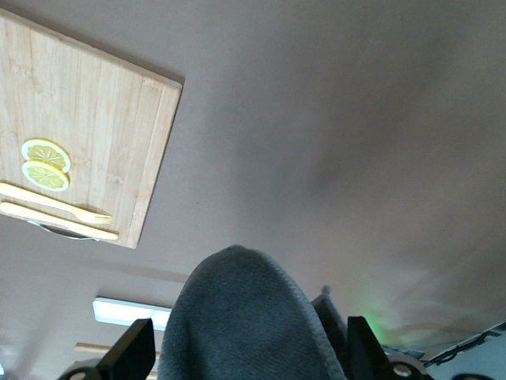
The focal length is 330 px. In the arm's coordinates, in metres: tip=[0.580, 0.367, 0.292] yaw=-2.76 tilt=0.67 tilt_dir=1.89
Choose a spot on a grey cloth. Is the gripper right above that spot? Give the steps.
Grey cloth: at (247, 337)
Going straight down, the gripper lands at: (273, 72)
Gap right in the picture ~ -0.004 m
Gap up in the picture ~ -0.019 m
Picture right, in the arm's axes = (cos(yaw), sin(yaw)) = (cos(-2.76), sin(-2.76)) = (-0.928, -0.372)
Picture up, in the arm's axes = (-sin(yaw), cos(yaw)) = (0.372, -0.928)
Move = gap right * picture right + gap up * picture up = -0.004 * (-0.928, -0.372) + (-0.019) * (0.372, -0.928) = (-0.003, 0.019) m
Goal = tip + move = (0.580, 0.367) + (-0.003, 0.019) = (0.577, 0.386) m
Distance to move = sqrt((-0.003)**2 + 0.019**2) = 0.019 m
Lined up (within 0.02 m)? 0.019 < 0.02, so yes
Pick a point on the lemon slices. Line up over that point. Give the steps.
Lemon slices: at (44, 167)
Going straight down, the gripper lands at: (273, 72)
Gap right in the picture ~ -0.317 m
Gap up in the picture ~ -0.124 m
Picture right, in the arm's axes = (cos(yaw), sin(yaw)) = (cos(-2.76), sin(-2.76)) = (-0.928, -0.372)
Picture up, in the arm's axes = (-sin(yaw), cos(yaw)) = (0.372, -0.928)
Move = gap right * picture right + gap up * picture up = -0.317 * (-0.928, -0.372) + (-0.124) * (0.372, -0.928) = (0.248, 0.233) m
Goal = tip + move = (0.580, 0.367) + (0.248, 0.233) = (0.828, 0.600) m
Distance to move = sqrt(0.248**2 + 0.233**2) = 0.340 m
Lined up to begin with (within 0.02 m)? 0.340 >= 0.02, so no
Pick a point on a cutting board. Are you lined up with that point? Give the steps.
Cutting board: at (86, 123)
Going straight down, the gripper lands at: (273, 72)
Gap right in the picture ~ -0.231 m
Gap up in the picture ~ -0.056 m
Picture right, in the arm's axes = (cos(yaw), sin(yaw)) = (cos(-2.76), sin(-2.76)) = (-0.928, -0.372)
Picture up, in the arm's axes = (-sin(yaw), cos(yaw)) = (0.372, -0.928)
Move = gap right * picture right + gap up * picture up = -0.231 * (-0.928, -0.372) + (-0.056) * (0.372, -0.928) = (0.194, 0.138) m
Goal = tip + move = (0.580, 0.367) + (0.194, 0.138) = (0.774, 0.505) m
Distance to move = sqrt(0.194**2 + 0.138**2) = 0.238 m
Lined up (within 0.02 m)? 0.238 >= 0.02, so no
